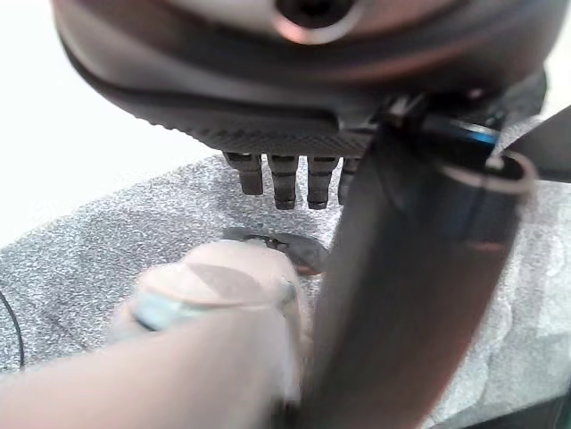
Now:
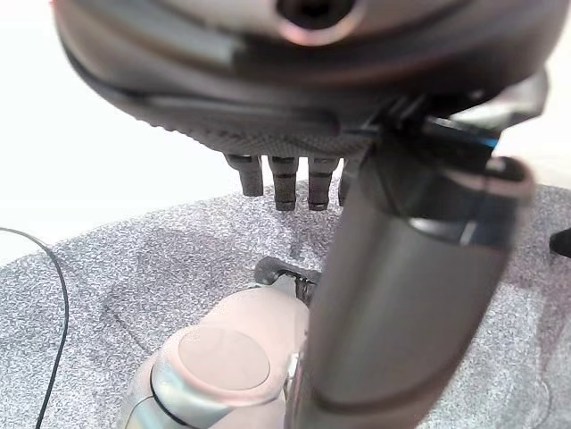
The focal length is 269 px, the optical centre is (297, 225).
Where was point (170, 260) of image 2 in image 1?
[118, 252]
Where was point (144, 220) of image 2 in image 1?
[78, 215]
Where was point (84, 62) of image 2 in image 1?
on the gripper
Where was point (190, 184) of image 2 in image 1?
[122, 167]
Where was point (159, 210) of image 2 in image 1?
[94, 201]
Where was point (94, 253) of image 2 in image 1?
[29, 261]
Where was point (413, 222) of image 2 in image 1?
moved
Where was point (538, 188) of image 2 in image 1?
hidden
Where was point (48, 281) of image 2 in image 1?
out of view
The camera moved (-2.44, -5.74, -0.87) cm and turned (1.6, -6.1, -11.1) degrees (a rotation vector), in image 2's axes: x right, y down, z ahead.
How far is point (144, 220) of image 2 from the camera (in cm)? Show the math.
Match in image 1: (78, 215)
Lens distortion: small
Corrected for the turn = (78, 215) rotated by (-1.6, 6.1, 11.1) degrees = (127, 187)
Disparity in y = 187 - 220 = -33 px
Pixels from centre = 187 - 225 = -38 px
Depth = (focal length * move down - pixels from centre * move ahead) / disparity = (269 * (-5.74) - (-38) * (-0.87)) / (-33) = (-1544.06 - 33.06) / (-33) = -1577.12 / (-33) = 47.8 cm
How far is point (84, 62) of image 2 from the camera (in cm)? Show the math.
Match in image 1: it moves with the camera, so can't triangulate
Estimated depth: about 5.4 cm
